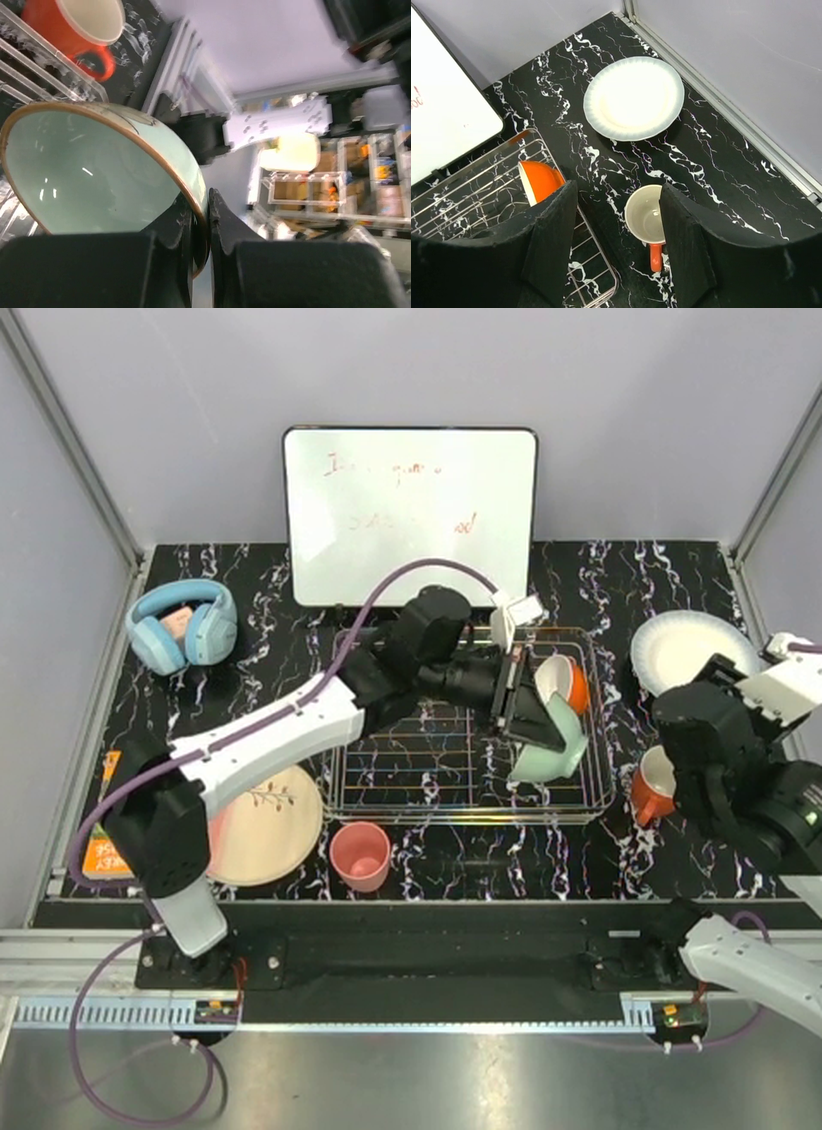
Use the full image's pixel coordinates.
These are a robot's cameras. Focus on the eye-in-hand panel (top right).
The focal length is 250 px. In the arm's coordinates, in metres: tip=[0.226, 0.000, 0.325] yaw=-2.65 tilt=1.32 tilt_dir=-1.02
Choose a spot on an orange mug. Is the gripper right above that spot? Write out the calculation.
Orange mug: at (645, 221)
Spot straight below the gripper: (654, 237)
Offset right in the image ≈ -0.013 m
Offset up in the image ≈ 0.025 m
Image right, in the arm's axes = (cos(yaw), sin(yaw)) = (cos(-2.65), sin(-2.65)) = (-0.882, -0.472)
Image up, in the arm's axes = (-sin(yaw), cos(yaw)) = (0.472, -0.882)
Move = offset right · image right + offset up · image up = -0.013 · (-0.882, -0.472) + 0.025 · (0.472, -0.882) = (0.023, -0.016) m
New position = tip + move = (0.226, 0.000) + (0.023, -0.016) = (0.249, -0.016) m
Length of the move = √(0.023² + (-0.016)²) = 0.028 m
Lined up (within 0.02 m)? 0.028 ≥ 0.02, so no
